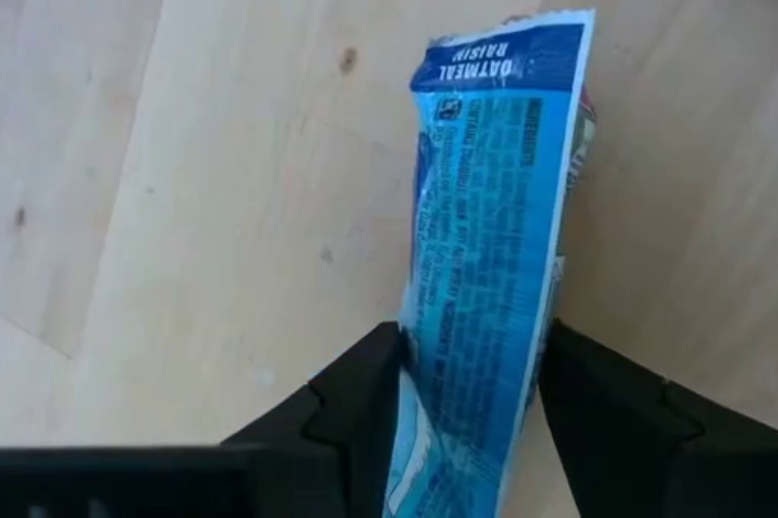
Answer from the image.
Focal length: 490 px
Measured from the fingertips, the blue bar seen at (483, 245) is 3.2cm away.
